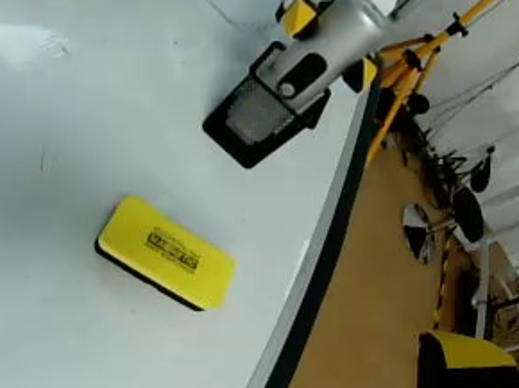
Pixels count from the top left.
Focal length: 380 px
What's the real length of the yellow eraser, longest dimension?
[1] 216 mm
[2] 105 mm
=> 2
